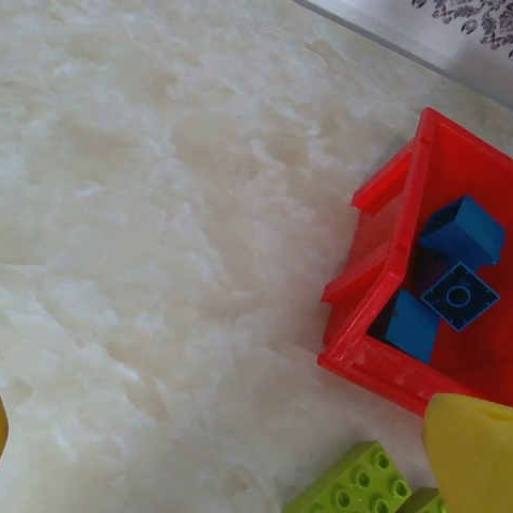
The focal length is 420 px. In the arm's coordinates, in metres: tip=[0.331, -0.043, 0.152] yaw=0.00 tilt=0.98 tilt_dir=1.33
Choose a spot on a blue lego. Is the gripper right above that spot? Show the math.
Blue lego: at (461, 230)
Spot straight below the gripper: (121, 449)
Offset right in the image: about 0.195 m
Offset up in the image: about 0.129 m
Image right, in the arm's axes = (cos(yaw), sin(yaw)) = (cos(0.00), sin(0.00)) = (1.000, 0.000)
Image up, in the arm's axes = (-sin(yaw), cos(yaw)) = (0.000, 1.000)
Move = offset right * image right + offset up * image up = 0.195 * (1.000, 0.000) + 0.129 * (0.000, 1.000) = (0.195, 0.129) m
Goal = tip + move = (0.331, -0.043) + (0.195, 0.129) = (0.526, 0.086) m
Distance to move = sqrt(0.195^2 + 0.129^2) = 0.234 m
Lined up (within 0.02 m)? 0.234 >= 0.02, so no
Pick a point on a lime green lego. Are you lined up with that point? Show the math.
Lime green lego: at (363, 483)
Spot straight below the gripper: (121, 449)
Offset right in the image: about 0.125 m
Offset up in the image: about -0.015 m
Image right, in the arm's axes = (cos(yaw), sin(yaw)) = (cos(0.00), sin(0.00)) = (1.000, 0.000)
Image up, in the arm's axes = (-sin(yaw), cos(yaw)) = (0.000, 1.000)
Move = offset right * image right + offset up * image up = 0.125 * (1.000, 0.000) + (-0.015) * (0.000, 1.000) = (0.125, -0.015) m
Goal = tip + move = (0.331, -0.043) + (0.125, -0.015) = (0.456, -0.058) m
Distance to move = sqrt(0.125^2 + (-0.015)^2) = 0.126 m
Lined up (within 0.02 m)? 0.126 >= 0.02, so no
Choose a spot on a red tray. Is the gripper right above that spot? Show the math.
Red tray: at (503, 360)
Spot straight below the gripper: (121, 449)
Offset right in the image: about 0.222 m
Offset up in the image: about 0.051 m
Image right, in the arm's axes = (cos(yaw), sin(yaw)) = (cos(0.00), sin(0.00)) = (1.000, 0.000)
Image up, in the arm's axes = (-sin(yaw), cos(yaw)) = (0.000, 1.000)
Move = offset right * image right + offset up * image up = 0.222 * (1.000, 0.000) + 0.051 * (0.000, 1.000) = (0.222, 0.051) m
Goal = tip + move = (0.331, -0.043) + (0.222, 0.051) = (0.553, 0.008) m
Distance to move = sqrt(0.222^2 + 0.051^2) = 0.228 m
Lined up (within 0.02 m)? 0.228 >= 0.02, so no
